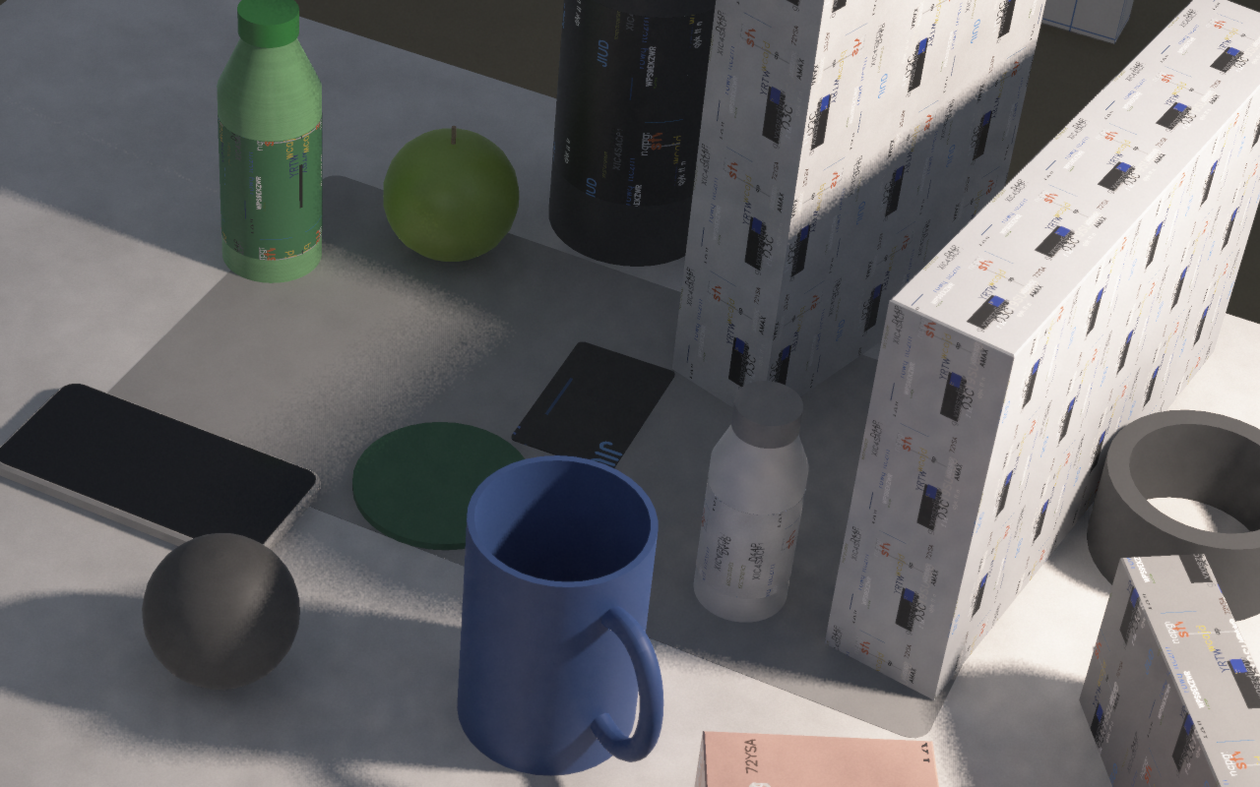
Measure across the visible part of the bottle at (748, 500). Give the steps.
Real size ~ 4.2 cm
Endpoints: (706, 494), (801, 508)
Size in the image = sqrt((801 - 706)**2 + (508 - 494)**2) = 96 px
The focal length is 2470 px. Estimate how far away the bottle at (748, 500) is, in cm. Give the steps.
Distance = focal length * real size / size in the image = 2470 * 4.2 / 96 = 108.1 cm
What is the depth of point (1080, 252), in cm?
102.2
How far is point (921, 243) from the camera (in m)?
1.264
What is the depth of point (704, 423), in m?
1.225
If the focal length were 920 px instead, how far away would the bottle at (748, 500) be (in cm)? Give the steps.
Distance = focal length * real size / size in the image = 920 * 4.2 / 96 = 40.2 cm
